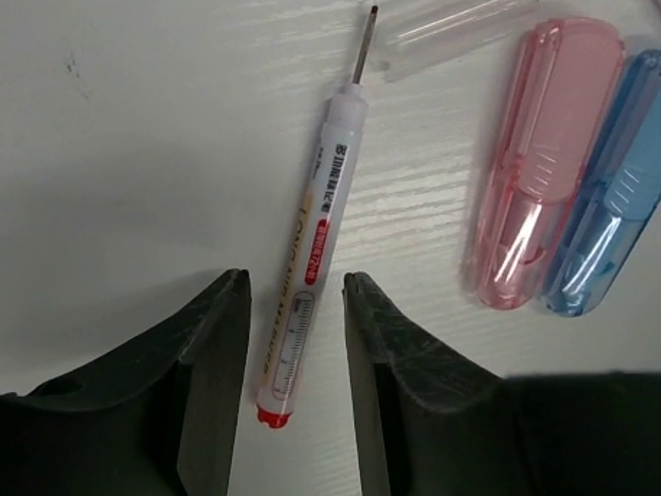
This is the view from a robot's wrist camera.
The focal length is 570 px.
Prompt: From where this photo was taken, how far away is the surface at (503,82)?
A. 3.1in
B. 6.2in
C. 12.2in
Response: B. 6.2in

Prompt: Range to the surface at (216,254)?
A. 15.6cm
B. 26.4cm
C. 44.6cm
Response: A. 15.6cm

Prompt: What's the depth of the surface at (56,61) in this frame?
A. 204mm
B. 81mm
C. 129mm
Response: C. 129mm

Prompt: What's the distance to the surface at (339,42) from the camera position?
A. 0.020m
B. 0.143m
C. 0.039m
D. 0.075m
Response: B. 0.143m

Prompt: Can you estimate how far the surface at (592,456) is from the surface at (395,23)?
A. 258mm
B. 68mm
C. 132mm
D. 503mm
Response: C. 132mm

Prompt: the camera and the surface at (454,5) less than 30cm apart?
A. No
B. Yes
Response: B. Yes

